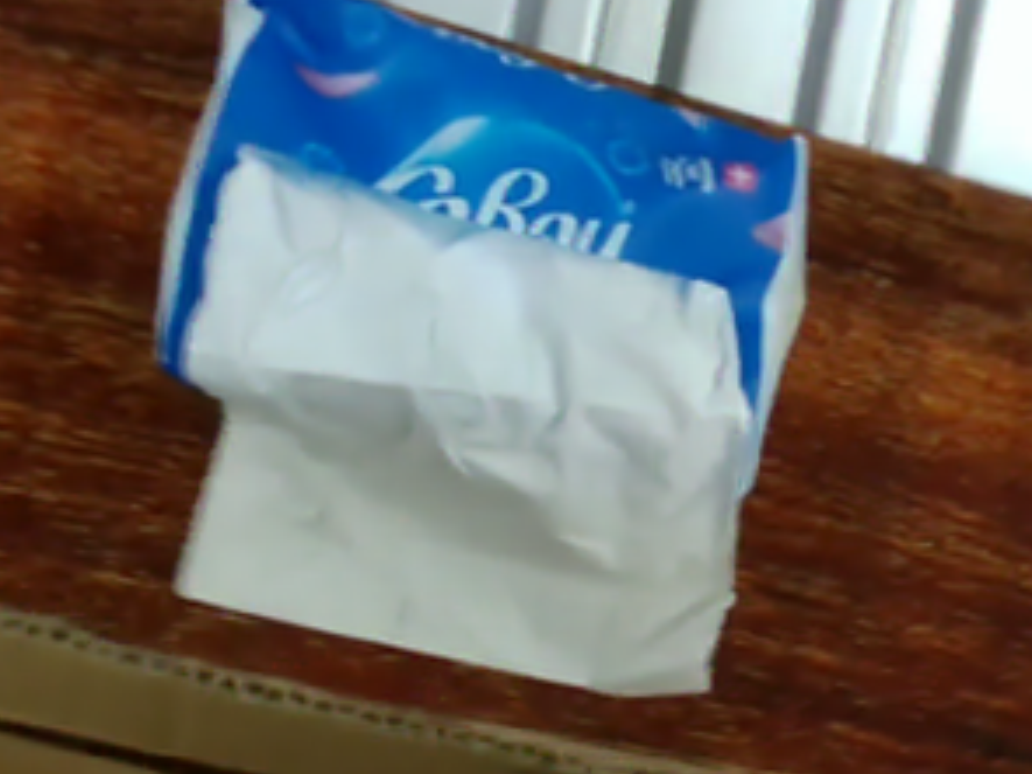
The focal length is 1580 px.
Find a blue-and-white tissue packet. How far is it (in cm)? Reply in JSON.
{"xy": [481, 302], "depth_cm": 36.5}
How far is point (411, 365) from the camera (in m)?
0.362
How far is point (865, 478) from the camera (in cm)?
43.9
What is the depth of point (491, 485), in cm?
38.1
